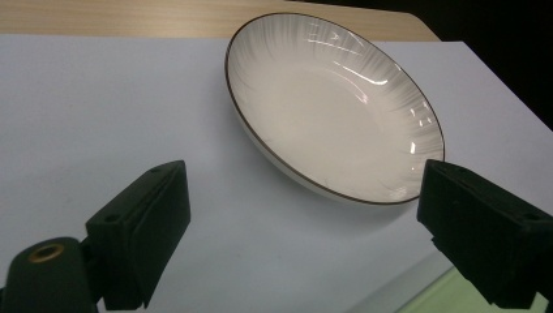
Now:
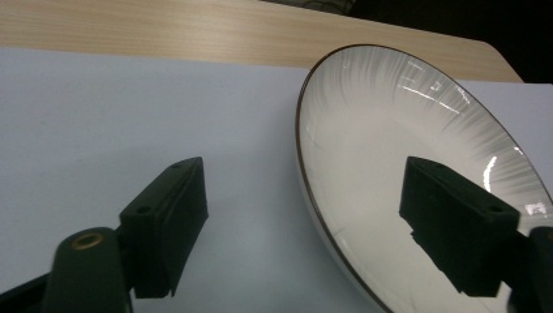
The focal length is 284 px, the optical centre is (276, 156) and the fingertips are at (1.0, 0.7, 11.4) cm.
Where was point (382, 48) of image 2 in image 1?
[297, 15]
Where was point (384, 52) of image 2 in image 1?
[299, 18]
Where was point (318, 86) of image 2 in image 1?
[247, 48]
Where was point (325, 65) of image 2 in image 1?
[249, 31]
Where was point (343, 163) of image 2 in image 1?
[277, 105]
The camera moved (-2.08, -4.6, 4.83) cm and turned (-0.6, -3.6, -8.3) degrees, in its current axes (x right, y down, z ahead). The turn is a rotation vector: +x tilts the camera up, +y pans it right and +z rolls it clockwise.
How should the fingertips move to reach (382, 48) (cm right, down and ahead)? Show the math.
In image 1: (297, 15)
Lens distortion: small
Without the rotation = (297, 15) rotated by (0.6, 3.6, 8.3) degrees = (336, 16)
Shift in x = 336 − 382 = -46 px
Pixels from centre = 336 − 276 = 60 px
Depth = (focal length × move right − pixels from centre × move ahead) ÷ shift = (284 × (-2.08) − 60 × 4.83) ÷ (-46) = (-590.72 − 289.8) ÷ (-46) = -880.52 ÷ (-46) = 19.1 cm
Right of the camera = (x − centre x) × depth ÷ focal length = (382 − 276) × 19.1 ÷ 284 = 7.1 cm
Down from the camera = (y − centre y) × depth ÷ focal length = (48 − 156) × 19.1 ÷ 284 = -7.3 cm
From the fingertips = (right, down, depth) − fingertips = (7.1, -7.3, 19.1) − (1.0, 0.7, 11.4) = (6.1, -8.0, 7.7) cm
Between the fingers? no
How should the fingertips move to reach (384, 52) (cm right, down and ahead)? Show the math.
In image 1: (299, 18)
Lens distortion: small
Without the rotation = (299, 18) rotated by (0.6, 3.6, 8.3) degrees = (337, 19)
Shift in x = 337 − 384 = -47 px
Pixels from centre = 337 − 276 = 61 px
Depth = (focal length × move right − pixels from centre × move ahead) ÷ shift = (284 × (-2.08) − 61 × 4.83) ÷ (-47) = (-590.72 − 294.63) ÷ (-47) = -885.35 ÷ (-47) = 18.8 cm
Right of the camera = (x − centre x) × depth ÷ focal length = (384 − 276) × 18.8 ÷ 284 = 7.1 cm
Down from the camera = (y − centre y) × depth ÷ focal length = (52 − 156) × 18.8 ÷ 284 = -6.9 cm
From the fingertips = (right, down, depth) − fingertips = (7.1, -6.9, 18.8) − (1.0, 0.7, 11.4) = (6.1, -7.6, 7.4) cm
Between the fingers? no
